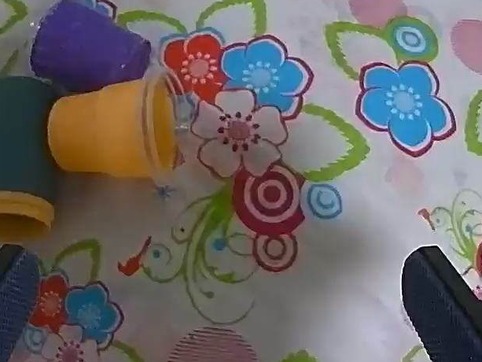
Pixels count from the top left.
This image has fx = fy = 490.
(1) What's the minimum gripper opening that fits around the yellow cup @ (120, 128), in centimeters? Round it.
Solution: Roughly 6cm.
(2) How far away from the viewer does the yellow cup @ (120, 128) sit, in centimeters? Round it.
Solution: It's 29cm away.
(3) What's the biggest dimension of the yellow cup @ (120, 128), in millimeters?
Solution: Approximately 91mm.
